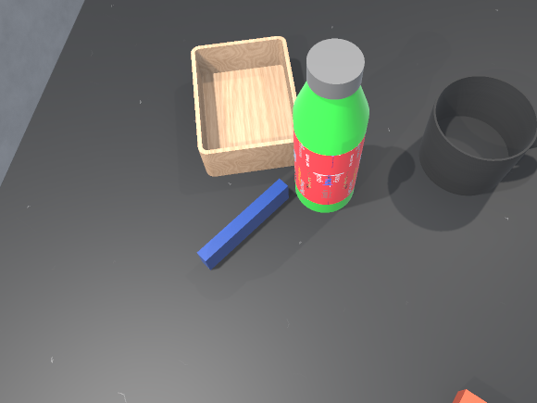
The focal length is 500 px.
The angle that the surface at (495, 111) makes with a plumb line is 2 deg.
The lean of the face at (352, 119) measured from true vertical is 19 deg.
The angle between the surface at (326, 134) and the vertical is 19 deg.
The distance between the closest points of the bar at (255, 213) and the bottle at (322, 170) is 0.3 inches.
